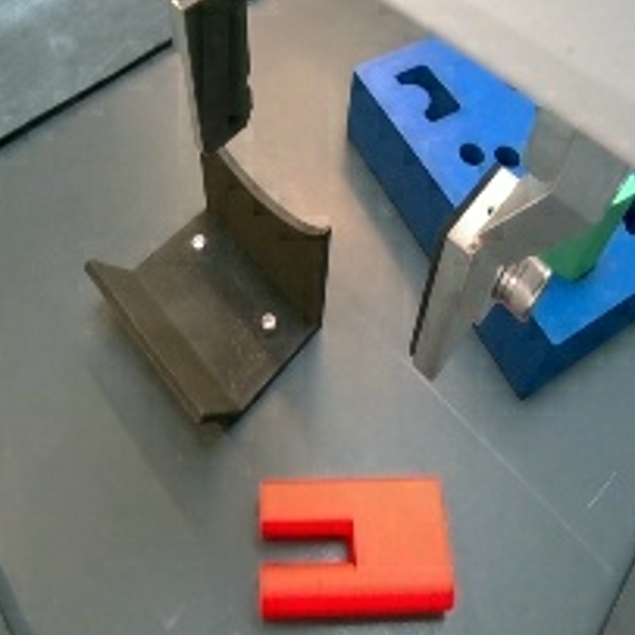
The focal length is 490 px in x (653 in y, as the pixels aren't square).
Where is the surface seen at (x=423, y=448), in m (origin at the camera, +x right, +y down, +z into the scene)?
(0.066, 0.062, 0.309)

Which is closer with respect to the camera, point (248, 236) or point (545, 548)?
point (545, 548)

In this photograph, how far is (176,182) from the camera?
1.309ft

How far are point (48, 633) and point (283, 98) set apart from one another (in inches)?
14.40

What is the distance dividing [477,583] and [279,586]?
0.11 metres

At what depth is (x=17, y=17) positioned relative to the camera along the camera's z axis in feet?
1.33

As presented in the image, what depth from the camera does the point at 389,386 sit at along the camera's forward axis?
1.074 ft

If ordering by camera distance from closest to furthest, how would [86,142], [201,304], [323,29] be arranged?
[201,304]
[86,142]
[323,29]

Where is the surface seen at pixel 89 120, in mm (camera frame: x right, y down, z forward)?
(-206, -134, 428)

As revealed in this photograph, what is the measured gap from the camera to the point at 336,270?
14.51 inches

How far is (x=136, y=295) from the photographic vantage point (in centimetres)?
32.2

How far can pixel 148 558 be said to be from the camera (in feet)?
0.88

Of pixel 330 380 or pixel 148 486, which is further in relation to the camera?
pixel 330 380

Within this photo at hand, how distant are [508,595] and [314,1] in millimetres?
473

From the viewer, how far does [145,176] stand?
40.1cm

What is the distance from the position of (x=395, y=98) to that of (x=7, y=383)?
1.045 feet

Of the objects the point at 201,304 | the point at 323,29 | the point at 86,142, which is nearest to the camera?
the point at 201,304

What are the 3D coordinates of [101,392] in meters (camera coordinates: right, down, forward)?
(-0.141, 0.037, 0.311)

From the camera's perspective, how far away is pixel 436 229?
360mm

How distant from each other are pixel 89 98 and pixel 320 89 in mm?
217

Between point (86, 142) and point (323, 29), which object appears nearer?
point (86, 142)

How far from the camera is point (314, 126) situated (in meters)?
0.44

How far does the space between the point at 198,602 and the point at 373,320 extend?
0.18 m
